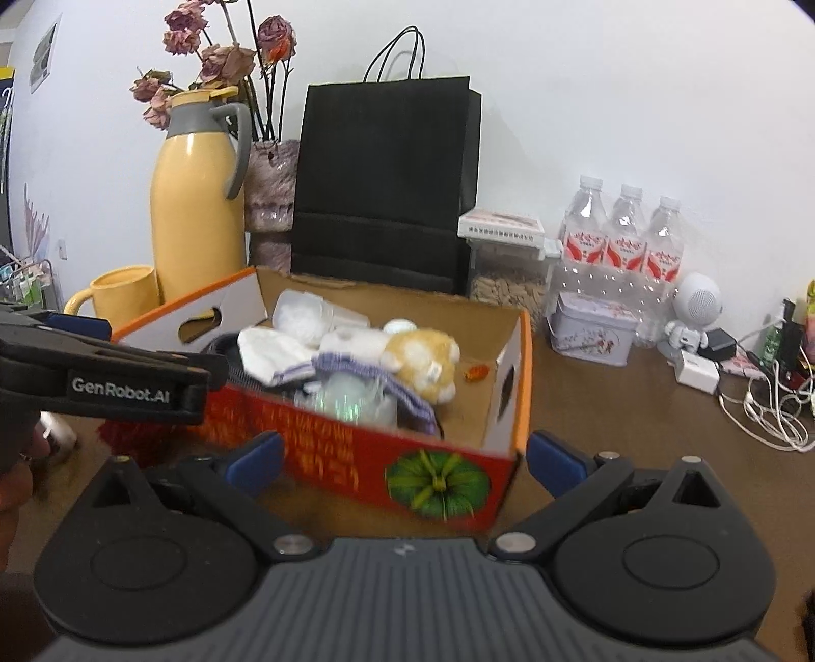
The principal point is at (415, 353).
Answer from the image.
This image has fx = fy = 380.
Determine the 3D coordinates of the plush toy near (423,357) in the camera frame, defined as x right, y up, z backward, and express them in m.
(0.011, -0.011, -0.258)

